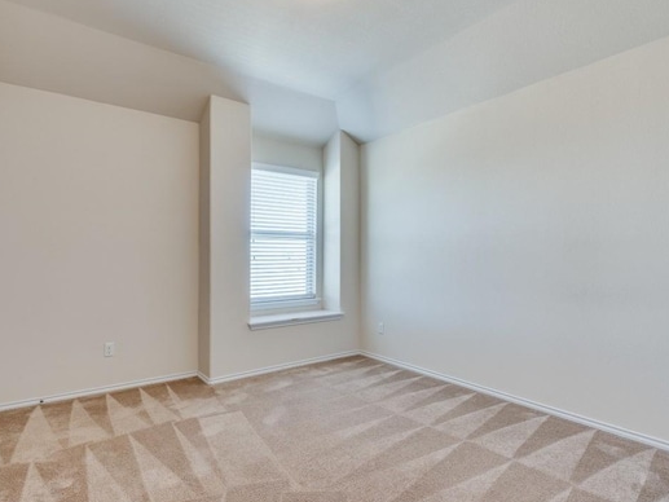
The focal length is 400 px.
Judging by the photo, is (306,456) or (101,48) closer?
(306,456)

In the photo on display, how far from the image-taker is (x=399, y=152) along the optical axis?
4.21 metres

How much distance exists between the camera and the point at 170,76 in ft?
10.8

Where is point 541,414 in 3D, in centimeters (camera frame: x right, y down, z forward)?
(151, 120, 299)

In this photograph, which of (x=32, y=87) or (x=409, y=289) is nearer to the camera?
(x=32, y=87)

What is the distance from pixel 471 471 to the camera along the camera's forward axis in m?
2.19

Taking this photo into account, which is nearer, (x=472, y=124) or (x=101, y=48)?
(x=101, y=48)

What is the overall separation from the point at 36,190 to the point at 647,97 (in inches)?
171

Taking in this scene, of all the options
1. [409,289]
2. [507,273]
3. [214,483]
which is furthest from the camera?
[409,289]

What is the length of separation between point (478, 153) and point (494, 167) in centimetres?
22

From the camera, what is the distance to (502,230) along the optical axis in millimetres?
3333

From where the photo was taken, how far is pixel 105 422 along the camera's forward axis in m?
2.71

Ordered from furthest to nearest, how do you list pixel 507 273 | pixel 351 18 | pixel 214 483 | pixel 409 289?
pixel 409 289, pixel 507 273, pixel 351 18, pixel 214 483

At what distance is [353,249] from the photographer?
467 centimetres

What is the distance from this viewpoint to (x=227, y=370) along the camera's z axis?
3.67 meters

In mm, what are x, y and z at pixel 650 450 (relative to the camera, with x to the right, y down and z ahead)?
(1881, 1193, 2456)

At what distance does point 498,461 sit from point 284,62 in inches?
129

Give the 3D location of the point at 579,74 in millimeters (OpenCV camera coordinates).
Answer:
(1710, -1240, 2851)

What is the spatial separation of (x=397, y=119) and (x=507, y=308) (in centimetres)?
209

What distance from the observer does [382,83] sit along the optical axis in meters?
3.72

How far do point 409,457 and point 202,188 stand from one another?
9.36 feet

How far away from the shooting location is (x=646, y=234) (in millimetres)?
2569

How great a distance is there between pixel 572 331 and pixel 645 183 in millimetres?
1089
